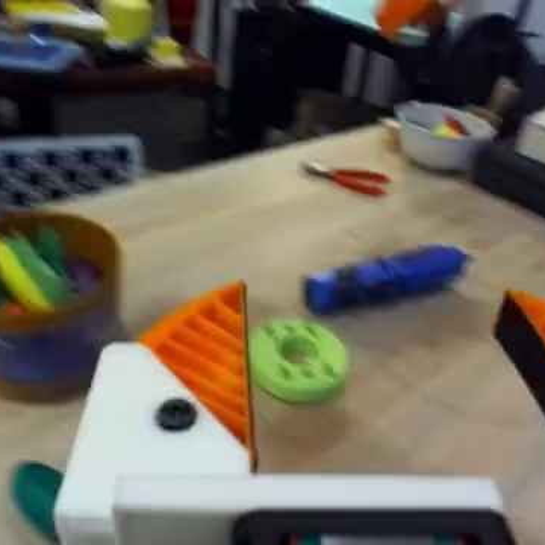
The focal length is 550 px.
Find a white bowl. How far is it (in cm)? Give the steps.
Location: (441, 152)
Edges: (400, 127), (479, 147)
Size in pixels = √((479 − 400)² + (147 − 127)²) = 81 px
True size ≈ 12.5 cm
Distance = focal length × true size / size in pixels = 550 × 12.5 / 81 = 84.9 cm
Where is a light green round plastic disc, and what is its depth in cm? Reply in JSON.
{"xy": [297, 353], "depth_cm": 51.0}
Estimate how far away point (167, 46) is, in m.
1.68
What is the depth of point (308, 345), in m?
0.51
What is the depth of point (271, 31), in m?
2.40
